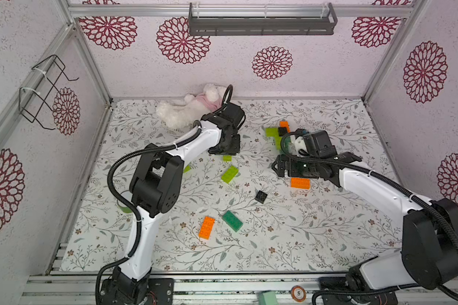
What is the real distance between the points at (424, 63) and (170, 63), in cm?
92.7
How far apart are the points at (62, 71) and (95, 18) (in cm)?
24.4
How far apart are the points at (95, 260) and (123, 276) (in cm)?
22.6
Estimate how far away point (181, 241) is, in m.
0.846
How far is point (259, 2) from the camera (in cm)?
94.5
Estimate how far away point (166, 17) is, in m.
0.982
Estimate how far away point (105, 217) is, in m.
0.896
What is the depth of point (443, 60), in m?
0.855
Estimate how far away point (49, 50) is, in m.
0.860
